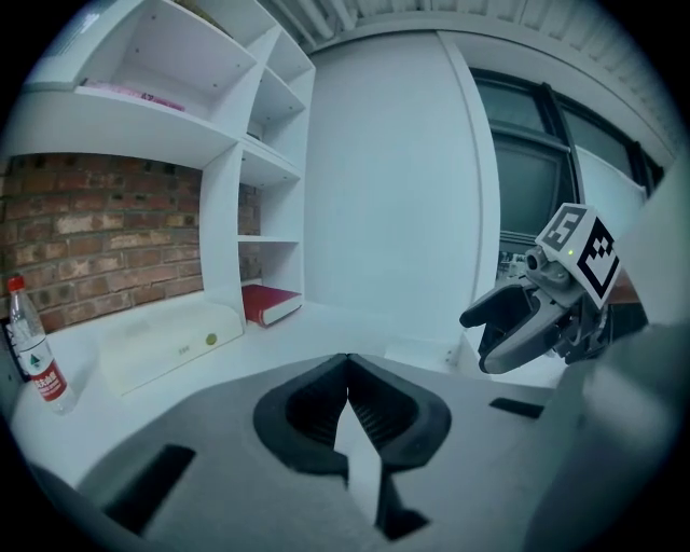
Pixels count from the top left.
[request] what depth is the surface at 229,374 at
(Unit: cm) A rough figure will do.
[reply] Roughly 24 cm
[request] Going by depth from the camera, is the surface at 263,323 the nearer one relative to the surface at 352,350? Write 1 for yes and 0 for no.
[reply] 0
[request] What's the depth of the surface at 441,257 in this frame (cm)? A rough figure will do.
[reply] Roughly 71 cm
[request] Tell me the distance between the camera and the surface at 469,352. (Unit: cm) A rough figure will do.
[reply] Roughly 36 cm
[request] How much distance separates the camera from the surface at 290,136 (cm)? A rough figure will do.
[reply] Roughly 53 cm
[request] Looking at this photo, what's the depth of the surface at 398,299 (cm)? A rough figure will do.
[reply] Roughly 82 cm
